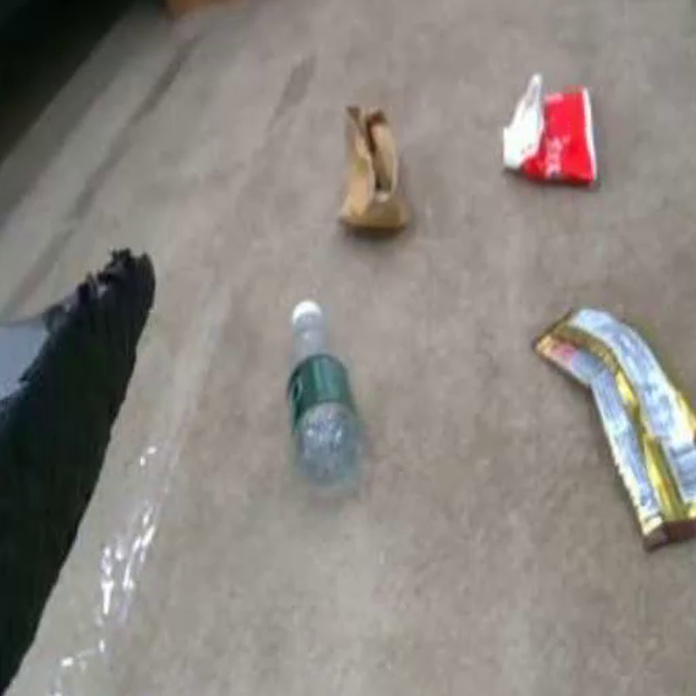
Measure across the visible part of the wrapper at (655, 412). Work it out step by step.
Real size ~ 7.0 cm
Opposite edges: (606, 440), (685, 396)
Size in pixels = sqrt((685 - 606)**2 + (440 - 396)**2) = 90 px
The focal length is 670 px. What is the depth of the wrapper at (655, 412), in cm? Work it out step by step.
Distance = focal length * real size / size in pixels = 670 * 7.0 / 90 = 52.1 cm
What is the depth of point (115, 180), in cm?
111.9
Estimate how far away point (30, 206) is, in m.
1.146
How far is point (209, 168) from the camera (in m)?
1.044
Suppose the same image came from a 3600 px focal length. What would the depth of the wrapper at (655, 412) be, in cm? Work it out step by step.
Distance = focal length * real size / size in pixels = 3600 * 7.0 / 90 = 280.0 cm
